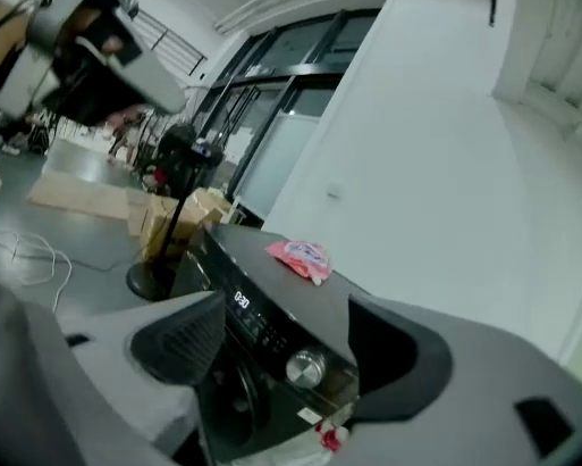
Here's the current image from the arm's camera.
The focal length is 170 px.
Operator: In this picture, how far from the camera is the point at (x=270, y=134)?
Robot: 187.8 centimeters
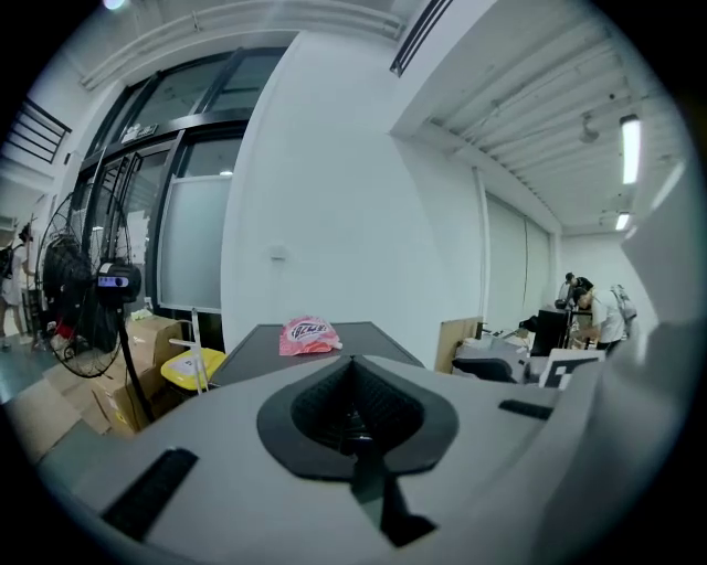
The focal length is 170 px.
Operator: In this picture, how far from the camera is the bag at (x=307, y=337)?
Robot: 56.7 centimeters
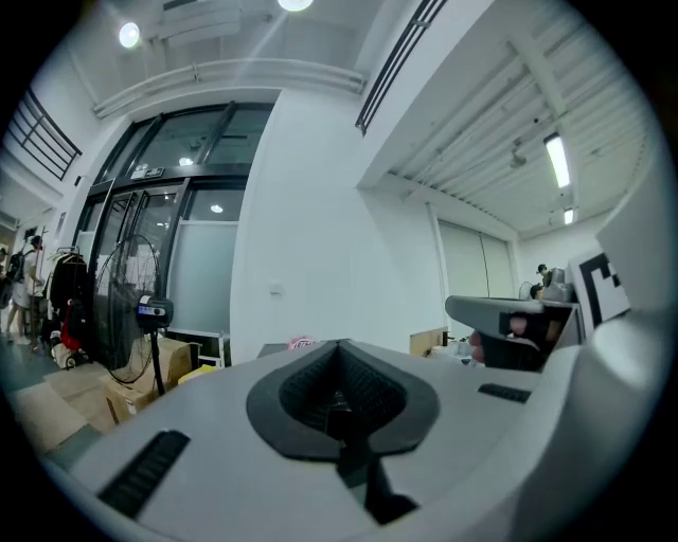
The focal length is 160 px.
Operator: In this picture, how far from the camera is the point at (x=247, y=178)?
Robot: 164.4 centimeters
